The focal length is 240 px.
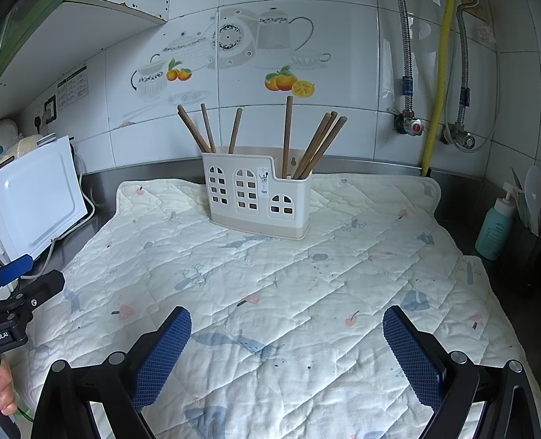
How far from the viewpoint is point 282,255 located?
0.366 metres

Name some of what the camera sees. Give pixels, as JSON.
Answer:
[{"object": "dark pot", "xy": [528, 242]}]

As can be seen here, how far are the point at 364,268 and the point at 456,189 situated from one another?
349 mm

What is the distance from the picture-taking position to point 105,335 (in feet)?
0.734

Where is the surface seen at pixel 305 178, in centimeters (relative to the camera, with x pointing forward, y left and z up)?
(36.2, -5.3, 6.3)

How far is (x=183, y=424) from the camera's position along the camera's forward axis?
14.2 centimetres

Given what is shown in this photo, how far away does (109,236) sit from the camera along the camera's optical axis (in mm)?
441

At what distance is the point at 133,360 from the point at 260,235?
362 mm

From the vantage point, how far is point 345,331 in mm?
232

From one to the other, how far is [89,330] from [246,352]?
0.220 metres

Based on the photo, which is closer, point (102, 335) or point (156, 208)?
point (102, 335)

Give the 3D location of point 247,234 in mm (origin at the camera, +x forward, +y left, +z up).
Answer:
(428, 42, -27)

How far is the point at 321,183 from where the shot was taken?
1.574 ft

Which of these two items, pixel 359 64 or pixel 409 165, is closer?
pixel 359 64

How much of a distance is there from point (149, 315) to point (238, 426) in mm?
180

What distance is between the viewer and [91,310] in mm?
256

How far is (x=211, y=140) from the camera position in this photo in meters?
0.421

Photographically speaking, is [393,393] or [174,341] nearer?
[174,341]
